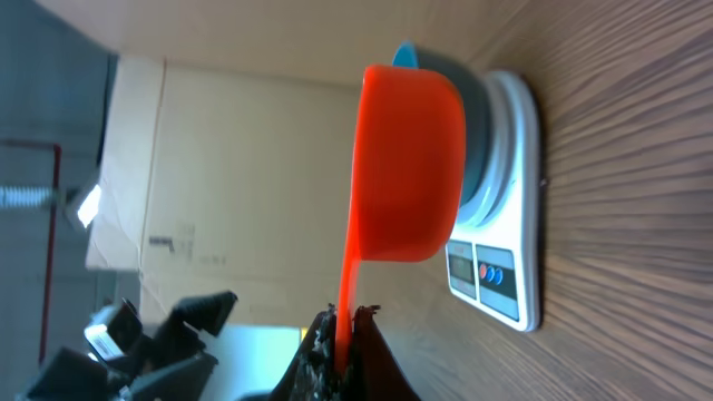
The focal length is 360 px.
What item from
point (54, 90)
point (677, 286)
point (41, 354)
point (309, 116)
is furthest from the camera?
point (41, 354)

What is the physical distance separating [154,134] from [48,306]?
2.92m

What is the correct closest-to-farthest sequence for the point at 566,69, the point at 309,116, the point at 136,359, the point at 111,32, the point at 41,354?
the point at 566,69 → the point at 136,359 → the point at 111,32 → the point at 309,116 → the point at 41,354

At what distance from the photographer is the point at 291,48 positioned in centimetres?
85.6

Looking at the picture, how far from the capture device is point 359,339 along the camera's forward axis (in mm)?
76

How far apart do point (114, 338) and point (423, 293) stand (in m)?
0.40

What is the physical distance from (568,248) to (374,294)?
0.73m

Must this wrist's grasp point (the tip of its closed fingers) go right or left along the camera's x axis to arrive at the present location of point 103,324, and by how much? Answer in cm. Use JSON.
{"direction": "left", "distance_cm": 25.2}

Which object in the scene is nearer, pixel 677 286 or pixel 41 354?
pixel 677 286

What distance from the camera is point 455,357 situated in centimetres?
42.1

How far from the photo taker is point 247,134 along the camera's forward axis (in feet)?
3.66

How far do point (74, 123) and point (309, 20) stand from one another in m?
3.02

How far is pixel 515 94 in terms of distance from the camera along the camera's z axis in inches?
11.27

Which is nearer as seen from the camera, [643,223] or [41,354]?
[643,223]

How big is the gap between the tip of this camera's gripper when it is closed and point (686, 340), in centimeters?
17.3

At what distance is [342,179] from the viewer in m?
1.15

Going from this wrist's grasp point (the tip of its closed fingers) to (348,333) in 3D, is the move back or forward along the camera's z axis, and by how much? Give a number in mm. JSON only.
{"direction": "back", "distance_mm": 17}

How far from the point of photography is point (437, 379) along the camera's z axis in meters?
0.47

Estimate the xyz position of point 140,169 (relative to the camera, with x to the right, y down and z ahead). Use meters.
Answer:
(-0.655, -0.089, 1.108)

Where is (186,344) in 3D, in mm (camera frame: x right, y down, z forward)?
(-206, 180, 444)

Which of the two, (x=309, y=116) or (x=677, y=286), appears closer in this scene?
(x=677, y=286)

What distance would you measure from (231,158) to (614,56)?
3.451 ft

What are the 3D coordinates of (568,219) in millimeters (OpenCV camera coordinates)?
(148, 15, 248)

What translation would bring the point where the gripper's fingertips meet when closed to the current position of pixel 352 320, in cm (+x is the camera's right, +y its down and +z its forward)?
(0.0, -0.6, -0.8)

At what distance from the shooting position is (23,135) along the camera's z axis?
110.83 inches

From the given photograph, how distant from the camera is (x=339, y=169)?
3.753 feet

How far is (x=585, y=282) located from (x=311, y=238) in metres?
0.97
